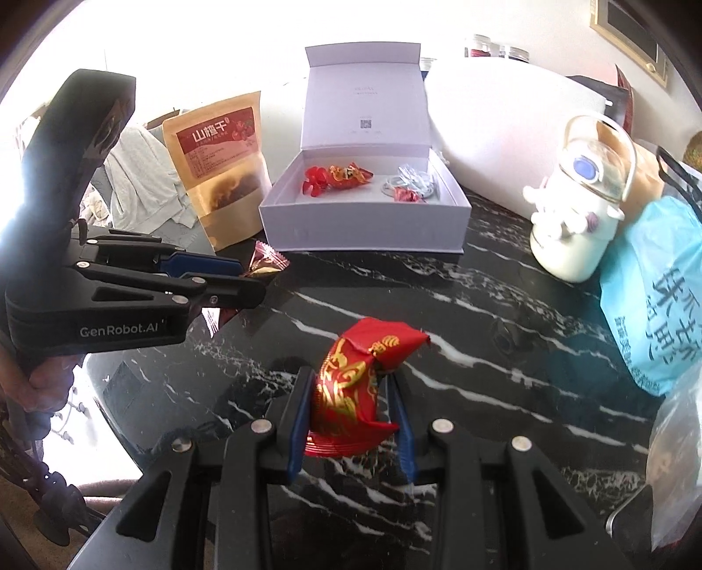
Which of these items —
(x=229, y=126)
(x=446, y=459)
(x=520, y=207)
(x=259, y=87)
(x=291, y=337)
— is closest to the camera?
(x=446, y=459)

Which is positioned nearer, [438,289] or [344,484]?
[344,484]

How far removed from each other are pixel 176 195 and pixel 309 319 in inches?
33.56

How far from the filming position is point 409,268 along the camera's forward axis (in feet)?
0.881

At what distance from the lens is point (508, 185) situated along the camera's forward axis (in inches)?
12.89

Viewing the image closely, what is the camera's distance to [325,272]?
0.270m

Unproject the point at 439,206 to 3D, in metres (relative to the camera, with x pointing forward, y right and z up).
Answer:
(0.244, 0.089, 0.096)

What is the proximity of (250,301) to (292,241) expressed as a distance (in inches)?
5.91

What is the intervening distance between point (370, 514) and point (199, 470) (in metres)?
0.119

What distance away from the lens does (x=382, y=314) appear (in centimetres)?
23.1

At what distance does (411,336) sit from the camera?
96 millimetres

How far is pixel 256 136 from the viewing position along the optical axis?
0.940 feet

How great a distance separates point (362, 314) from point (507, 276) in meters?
0.166

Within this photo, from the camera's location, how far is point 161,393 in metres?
0.183

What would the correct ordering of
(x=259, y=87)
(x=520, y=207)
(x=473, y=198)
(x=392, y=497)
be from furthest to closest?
(x=259, y=87), (x=473, y=198), (x=520, y=207), (x=392, y=497)

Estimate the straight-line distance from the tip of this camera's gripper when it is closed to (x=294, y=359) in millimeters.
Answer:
88

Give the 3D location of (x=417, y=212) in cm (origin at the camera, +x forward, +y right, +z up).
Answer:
(25.1, 6.8, 9.0)

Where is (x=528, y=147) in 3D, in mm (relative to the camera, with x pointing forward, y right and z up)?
(271, 255, 222)

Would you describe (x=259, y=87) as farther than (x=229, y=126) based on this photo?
Yes

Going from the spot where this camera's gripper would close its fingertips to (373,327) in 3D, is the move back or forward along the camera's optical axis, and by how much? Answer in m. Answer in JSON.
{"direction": "back", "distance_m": 0.018}

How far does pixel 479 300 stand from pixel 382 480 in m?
0.179

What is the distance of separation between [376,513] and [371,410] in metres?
0.098

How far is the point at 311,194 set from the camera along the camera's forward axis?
1.253 feet

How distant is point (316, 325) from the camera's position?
8.90 inches

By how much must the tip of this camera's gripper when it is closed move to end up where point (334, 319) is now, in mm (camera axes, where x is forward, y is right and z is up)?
(100, -13, 23)

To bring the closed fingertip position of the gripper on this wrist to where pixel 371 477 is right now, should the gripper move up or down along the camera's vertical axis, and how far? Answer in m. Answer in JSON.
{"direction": "down", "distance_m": 0.072}

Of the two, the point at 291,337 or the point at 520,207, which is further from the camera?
the point at 520,207
